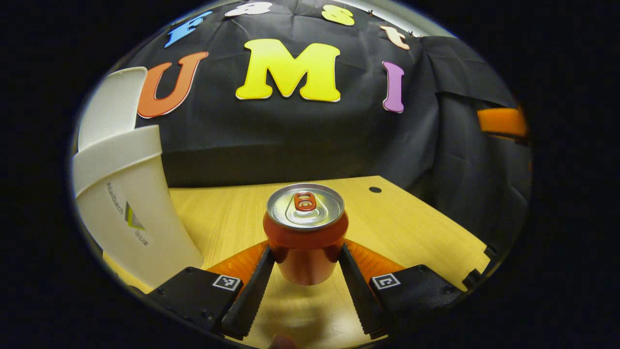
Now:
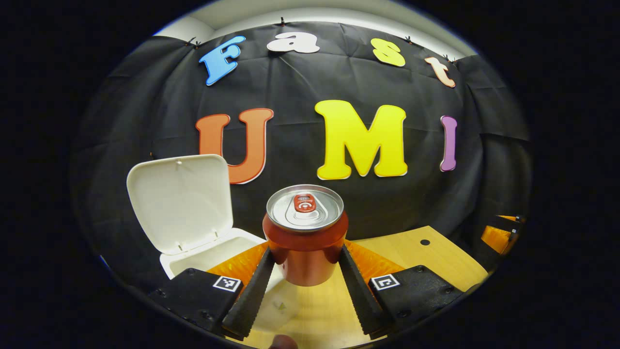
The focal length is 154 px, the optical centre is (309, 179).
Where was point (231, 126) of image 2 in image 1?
[169, 69]
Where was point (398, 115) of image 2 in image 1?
[331, 51]
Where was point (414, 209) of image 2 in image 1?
[354, 146]
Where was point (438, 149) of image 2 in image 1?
[379, 87]
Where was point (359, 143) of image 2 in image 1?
[283, 68]
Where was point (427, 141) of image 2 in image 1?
[366, 77]
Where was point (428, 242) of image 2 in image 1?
[379, 190]
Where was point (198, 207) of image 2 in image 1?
out of view
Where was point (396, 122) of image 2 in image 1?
[328, 56]
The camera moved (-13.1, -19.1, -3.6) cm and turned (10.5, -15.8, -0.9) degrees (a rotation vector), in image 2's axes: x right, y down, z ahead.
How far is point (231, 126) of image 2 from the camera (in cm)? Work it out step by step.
In image 1: (169, 69)
Lens distortion: too large to triangulate
Estimated depth ≈ 45.9 cm
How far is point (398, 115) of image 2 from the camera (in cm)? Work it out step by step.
In image 1: (331, 51)
Lens distortion: too large to triangulate
Estimated depth ≈ 46.6 cm
